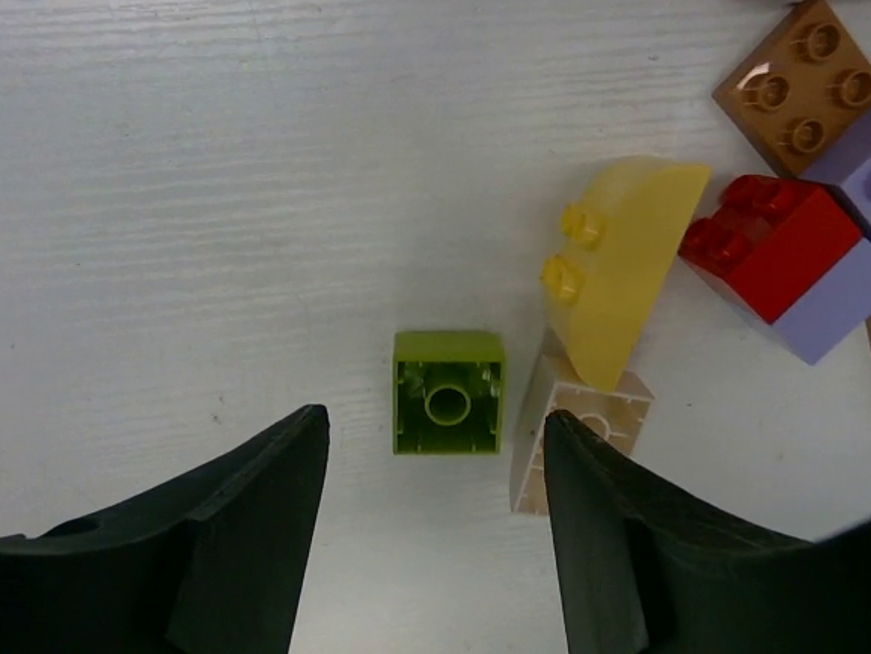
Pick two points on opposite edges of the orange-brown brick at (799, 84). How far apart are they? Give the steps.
Actual size ≈ 3.3 cm
Opposite edges: (759, 43), (844, 131)
Apparent size = √((844 - 759)² + (131 - 43)²) = 122 px
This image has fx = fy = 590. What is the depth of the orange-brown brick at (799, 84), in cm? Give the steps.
Distance = focal length · actual size / apparent size = 590 · 3.3 / 122 = 16.0 cm
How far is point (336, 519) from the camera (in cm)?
20.6
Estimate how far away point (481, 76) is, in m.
0.155
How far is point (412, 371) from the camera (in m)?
0.168
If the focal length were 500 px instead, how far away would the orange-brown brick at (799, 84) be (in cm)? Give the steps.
Distance = focal length · actual size / apparent size = 500 · 3.3 / 122 = 13.5 cm
